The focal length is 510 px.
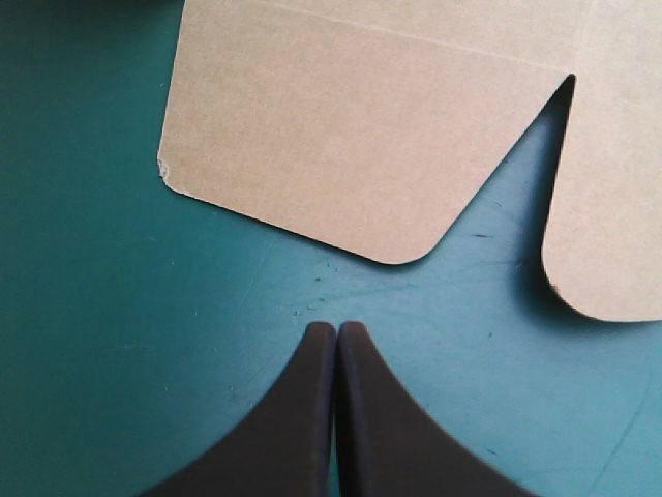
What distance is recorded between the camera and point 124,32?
0.242m

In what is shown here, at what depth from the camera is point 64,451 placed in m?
0.183

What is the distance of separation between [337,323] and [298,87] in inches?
3.88

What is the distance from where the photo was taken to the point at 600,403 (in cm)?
17.8

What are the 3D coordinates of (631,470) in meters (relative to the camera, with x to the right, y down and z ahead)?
(0.100, 0.082, 0.171)

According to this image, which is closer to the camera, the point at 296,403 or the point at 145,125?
the point at 296,403

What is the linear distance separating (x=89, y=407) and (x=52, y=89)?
0.141 m

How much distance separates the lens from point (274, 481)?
2.41 inches

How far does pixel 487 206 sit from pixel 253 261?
3.74 inches

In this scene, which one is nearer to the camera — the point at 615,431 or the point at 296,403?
the point at 296,403

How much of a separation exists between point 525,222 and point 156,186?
0.494 ft

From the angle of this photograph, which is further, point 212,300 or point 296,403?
point 212,300

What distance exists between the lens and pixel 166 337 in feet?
0.638

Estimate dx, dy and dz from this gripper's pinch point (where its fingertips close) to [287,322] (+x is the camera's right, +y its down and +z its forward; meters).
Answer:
(-0.018, 0.005, 0.071)

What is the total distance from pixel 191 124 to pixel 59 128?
60mm

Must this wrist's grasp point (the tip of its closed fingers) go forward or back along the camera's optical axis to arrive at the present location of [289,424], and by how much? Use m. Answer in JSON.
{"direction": "back", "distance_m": 0.046}

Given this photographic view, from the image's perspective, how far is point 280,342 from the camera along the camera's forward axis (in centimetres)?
19.1

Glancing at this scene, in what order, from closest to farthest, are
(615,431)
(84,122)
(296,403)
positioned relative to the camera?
(296,403) → (615,431) → (84,122)

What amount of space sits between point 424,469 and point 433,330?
0.418ft

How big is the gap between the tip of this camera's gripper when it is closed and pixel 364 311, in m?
0.072

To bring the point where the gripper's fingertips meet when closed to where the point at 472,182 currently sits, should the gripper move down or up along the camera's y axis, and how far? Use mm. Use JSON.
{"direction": "up", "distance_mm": 48}

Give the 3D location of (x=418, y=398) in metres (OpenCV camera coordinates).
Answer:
(0.032, 0.062, 0.182)

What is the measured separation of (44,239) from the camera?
0.688ft

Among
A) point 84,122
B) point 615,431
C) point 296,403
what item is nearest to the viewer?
point 296,403

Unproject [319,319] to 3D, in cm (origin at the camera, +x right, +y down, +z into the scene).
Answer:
(-0.4, 3.6, 19.3)

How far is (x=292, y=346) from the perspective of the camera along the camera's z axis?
0.191 meters

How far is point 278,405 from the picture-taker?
0.082 meters
